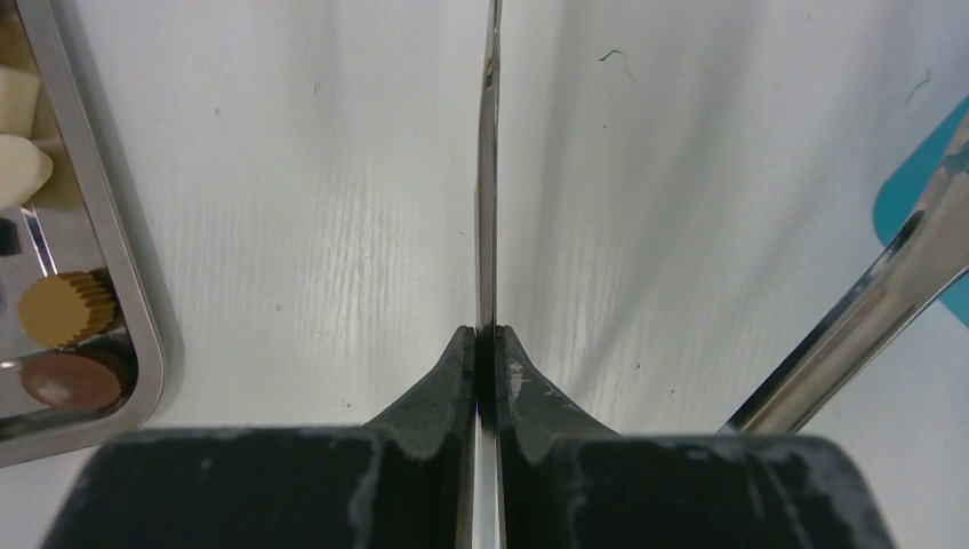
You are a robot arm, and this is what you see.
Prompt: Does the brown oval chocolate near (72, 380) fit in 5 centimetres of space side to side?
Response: yes

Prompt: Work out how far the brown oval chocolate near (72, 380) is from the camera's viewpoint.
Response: ~20.3 centimetres

